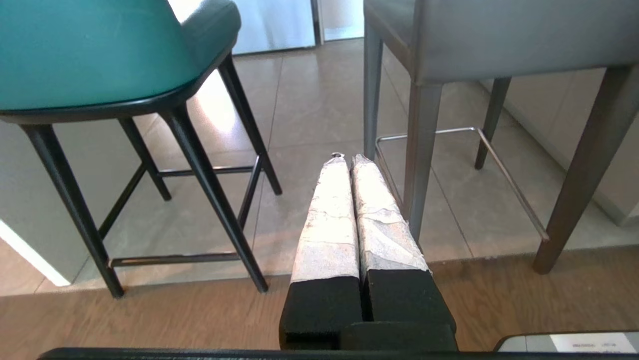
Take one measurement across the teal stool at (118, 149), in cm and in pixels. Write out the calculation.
Physical size ≈ 52.9 cm
Opposite edges: (34, 149), (265, 149)
Size in the image = 265 − 34 = 231 px
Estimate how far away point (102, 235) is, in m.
0.79
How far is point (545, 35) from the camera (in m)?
0.44
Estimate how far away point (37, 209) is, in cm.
82.5
